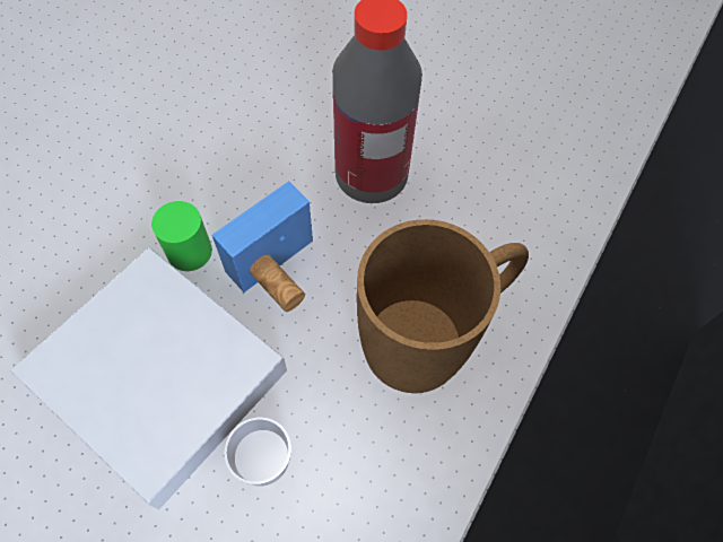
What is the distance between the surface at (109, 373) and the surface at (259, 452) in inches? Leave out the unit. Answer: 4.1
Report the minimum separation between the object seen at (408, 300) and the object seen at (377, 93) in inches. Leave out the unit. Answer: 3.0
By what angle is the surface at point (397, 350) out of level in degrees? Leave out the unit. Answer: 90
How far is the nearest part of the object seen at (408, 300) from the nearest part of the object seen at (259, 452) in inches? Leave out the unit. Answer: 2.6
